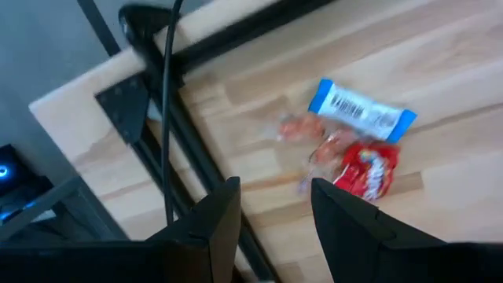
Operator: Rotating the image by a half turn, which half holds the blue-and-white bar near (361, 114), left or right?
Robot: left
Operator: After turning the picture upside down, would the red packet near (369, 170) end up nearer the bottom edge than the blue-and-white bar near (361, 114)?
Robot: no
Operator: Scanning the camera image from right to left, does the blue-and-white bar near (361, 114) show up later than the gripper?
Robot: no
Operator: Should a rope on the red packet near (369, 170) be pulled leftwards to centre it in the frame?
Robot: yes
